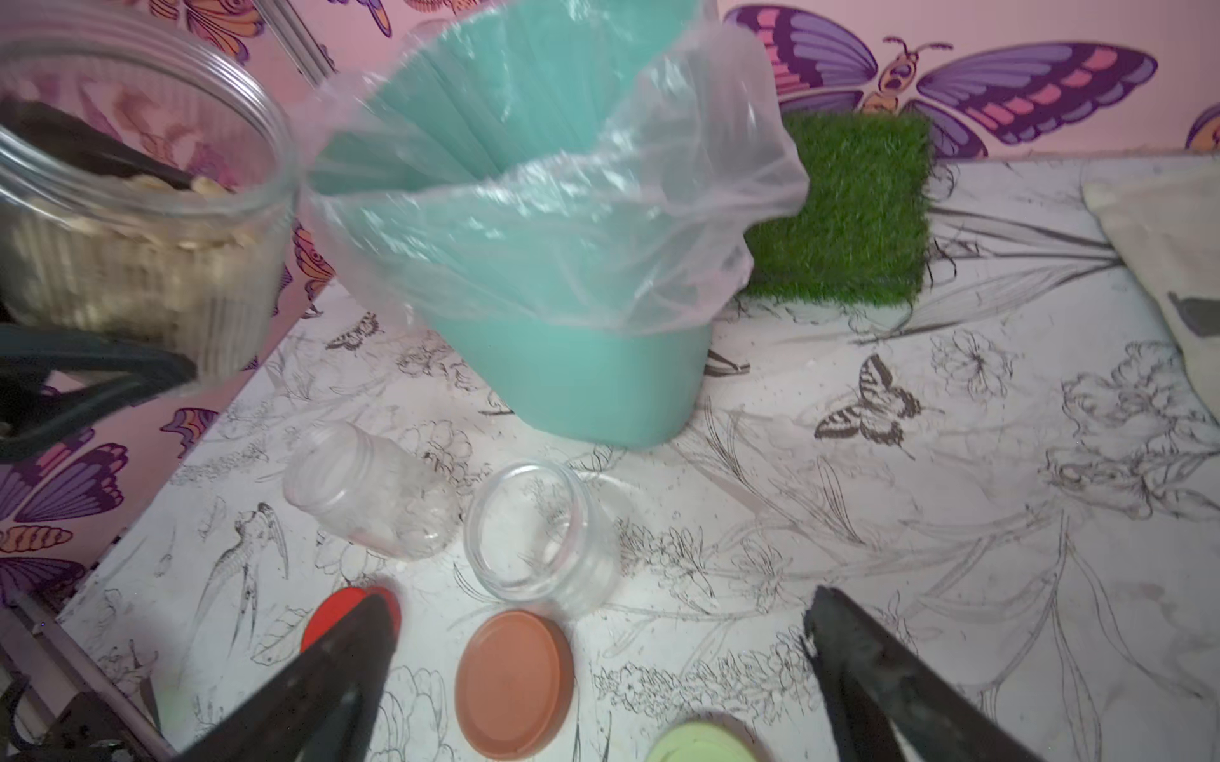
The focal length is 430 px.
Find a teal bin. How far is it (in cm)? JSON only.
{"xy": [544, 183], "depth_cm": 15.8}
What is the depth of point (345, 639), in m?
0.080
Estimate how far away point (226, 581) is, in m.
0.431
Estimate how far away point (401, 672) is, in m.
0.338
